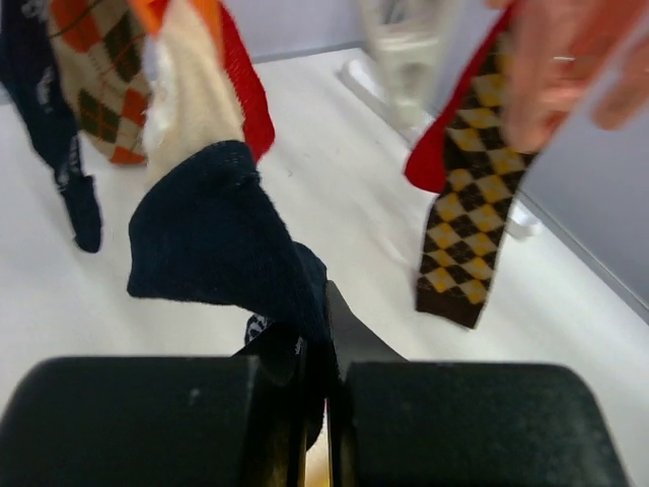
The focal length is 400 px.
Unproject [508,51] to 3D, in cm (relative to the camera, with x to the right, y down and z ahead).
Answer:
(12.9, -13.7, 27.8)

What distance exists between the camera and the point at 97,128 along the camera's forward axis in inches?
13.76

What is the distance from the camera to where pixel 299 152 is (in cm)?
50.0

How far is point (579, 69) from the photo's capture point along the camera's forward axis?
17.1cm

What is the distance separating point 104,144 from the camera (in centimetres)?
36.9

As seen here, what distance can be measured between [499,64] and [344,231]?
0.733 ft

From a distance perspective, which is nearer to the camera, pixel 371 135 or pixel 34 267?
pixel 34 267

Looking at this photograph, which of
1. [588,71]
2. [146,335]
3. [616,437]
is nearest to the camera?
[588,71]

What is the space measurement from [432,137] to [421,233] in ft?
0.44

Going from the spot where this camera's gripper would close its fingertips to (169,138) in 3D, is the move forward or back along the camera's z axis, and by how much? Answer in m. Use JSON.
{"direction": "back", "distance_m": 0.047}

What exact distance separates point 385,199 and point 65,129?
0.35 meters

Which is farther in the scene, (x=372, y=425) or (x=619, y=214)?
(x=619, y=214)

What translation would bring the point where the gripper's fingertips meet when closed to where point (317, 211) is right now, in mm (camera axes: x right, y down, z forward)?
(-5, -57, 303)

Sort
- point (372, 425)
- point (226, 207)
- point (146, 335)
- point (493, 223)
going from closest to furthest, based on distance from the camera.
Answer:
point (372, 425) < point (226, 207) < point (146, 335) < point (493, 223)

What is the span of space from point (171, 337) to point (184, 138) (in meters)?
0.27

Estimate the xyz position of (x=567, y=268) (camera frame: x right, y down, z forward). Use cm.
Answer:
(32.0, 3.0, 52.2)

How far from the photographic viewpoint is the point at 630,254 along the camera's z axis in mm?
586

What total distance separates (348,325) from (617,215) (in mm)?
645

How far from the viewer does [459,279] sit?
0.41 m

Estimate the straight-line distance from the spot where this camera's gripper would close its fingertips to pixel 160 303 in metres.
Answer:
0.24

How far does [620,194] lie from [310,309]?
64.3 cm

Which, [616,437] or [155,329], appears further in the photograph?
[616,437]

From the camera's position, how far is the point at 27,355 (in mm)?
290

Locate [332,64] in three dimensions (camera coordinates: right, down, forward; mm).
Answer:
(11, -291, 637)

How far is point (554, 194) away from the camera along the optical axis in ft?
2.10

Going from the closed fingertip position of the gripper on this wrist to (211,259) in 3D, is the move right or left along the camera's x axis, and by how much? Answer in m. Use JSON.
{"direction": "left", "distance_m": 0.029}

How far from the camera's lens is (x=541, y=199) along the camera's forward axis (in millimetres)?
640
